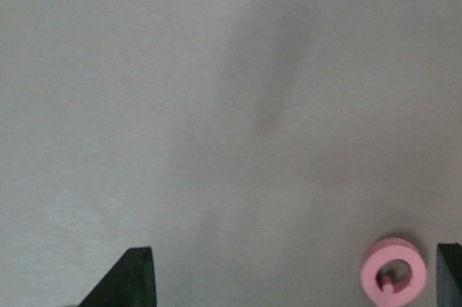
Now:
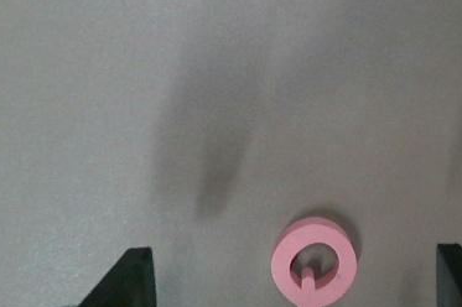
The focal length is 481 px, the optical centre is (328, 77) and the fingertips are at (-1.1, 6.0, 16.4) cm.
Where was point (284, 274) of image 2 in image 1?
[370, 282]
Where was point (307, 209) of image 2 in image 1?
[388, 232]
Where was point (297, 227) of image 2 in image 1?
[381, 246]
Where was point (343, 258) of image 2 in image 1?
[416, 269]
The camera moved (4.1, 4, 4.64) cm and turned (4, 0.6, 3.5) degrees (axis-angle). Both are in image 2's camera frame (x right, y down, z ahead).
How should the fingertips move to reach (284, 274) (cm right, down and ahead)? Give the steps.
Match in image 1: (370, 282)
Lens distortion: small
Corrected for the turn = (370, 282) rotated by (-4, -0.6, -3.5) degrees = (380, 320)
Disparity in x = 380 - 284 = 96 px
Pixels from centre = 380 - 328 = 52 px
Depth = (focal length * move right - pixels from centre * move ahead) / disparity = (481 * 4.1 - 52 * 4.64) / 96 = (1972.1 - 241.28) / 96 = 1730.82 / 96 = 18.0 cm
Right of the camera = (x - centre x) * depth / focal length = (284 - 328) * 18.0 / 481 = -1.6 cm
Down from the camera = (y - centre y) * depth / focal length = (274 - 77) * 18.0 / 481 = 7.4 cm
From the fingertips = (right, down, depth) - fingertips = (-1.6, 7.4, 18.0) - (-1.1, 6.0, 16.4) = (-0.5, 1.4, 1.6) cm
Would the fingertips close on that exact spot? maybe
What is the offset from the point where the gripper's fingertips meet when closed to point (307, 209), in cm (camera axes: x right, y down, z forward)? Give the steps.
Match in image 1: (388, 232)
Lens distortion: small
Corrected for the turn = (388, 232) rotated by (-4, -0.6, -3.5) degrees = (395, 266)
Disparity in x = 395 - 307 = 88 px
Pixels from centre = 395 - 328 = 67 px
Depth = (focal length * move right - pixels from centre * move ahead) / disparity = (481 * 4.1 - 67 * 4.64) / 88 = (1972.1 - 310.88) / 88 = 1661.22 / 88 = 18.9 cm
Right of the camera = (x - centre x) * depth / focal length = (307 - 328) * 18.9 / 481 = -0.8 cm
Down from the camera = (y - centre y) * depth / focal length = (209 - 77) * 18.9 / 481 = 5.2 cm
From the fingertips = (right, down, depth) - fingertips = (-0.8, 5.2, 18.9) - (-1.1, 6.0, 16.4) = (0.3, -0.8, 2.5) cm
Would the fingertips close on that exact spot? no
